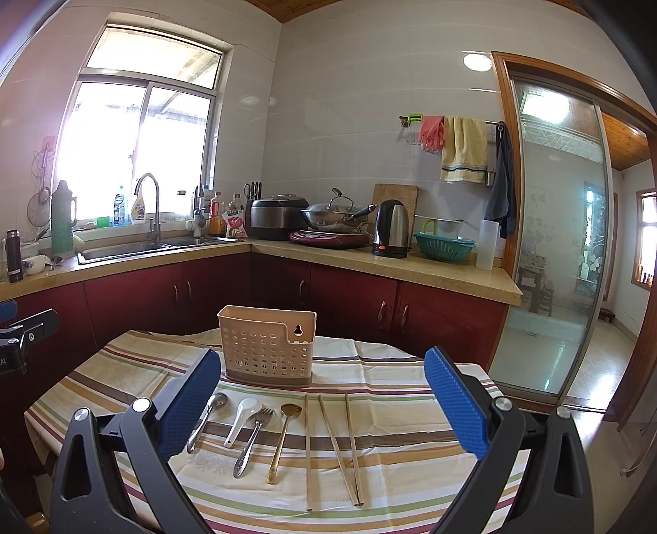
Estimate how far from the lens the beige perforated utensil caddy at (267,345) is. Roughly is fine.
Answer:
around 44 cm
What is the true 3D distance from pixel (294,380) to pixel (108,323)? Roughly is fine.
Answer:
around 70 cm
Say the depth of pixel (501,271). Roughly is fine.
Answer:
around 91 cm
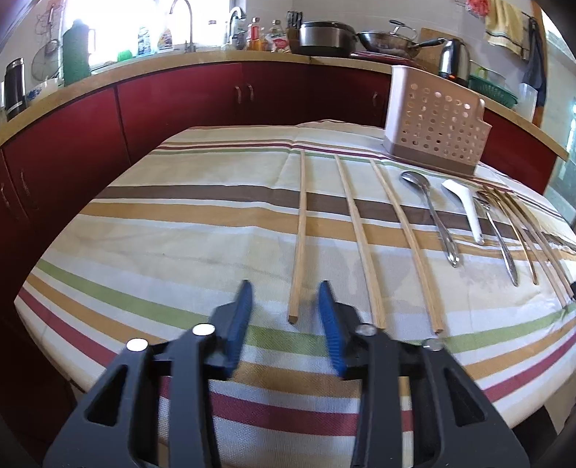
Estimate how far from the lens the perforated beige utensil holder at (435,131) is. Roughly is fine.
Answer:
around 25 cm
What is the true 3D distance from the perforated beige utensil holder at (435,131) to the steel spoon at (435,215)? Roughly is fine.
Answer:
around 16 cm
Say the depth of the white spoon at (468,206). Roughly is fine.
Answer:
around 19 cm
